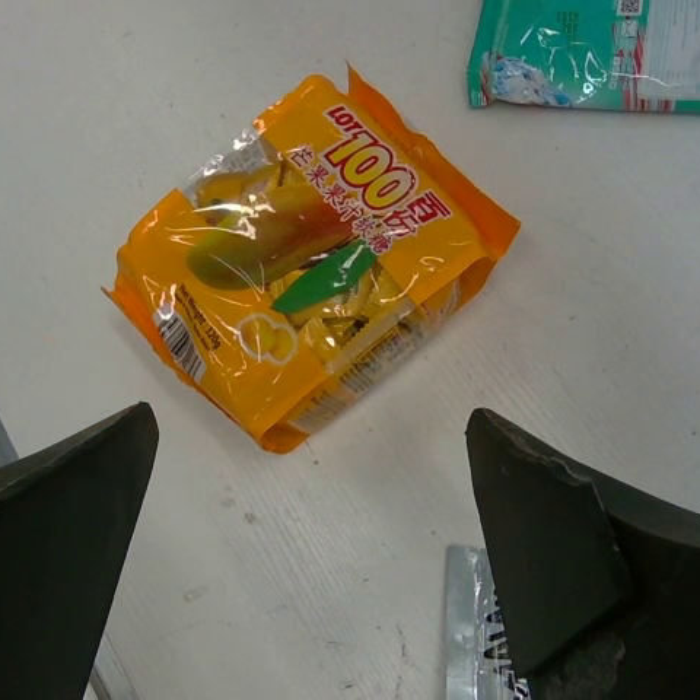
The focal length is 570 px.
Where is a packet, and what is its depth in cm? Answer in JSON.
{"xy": [323, 244], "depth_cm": 27.2}
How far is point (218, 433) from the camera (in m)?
0.33
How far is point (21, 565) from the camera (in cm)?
8.7
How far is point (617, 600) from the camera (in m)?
0.07
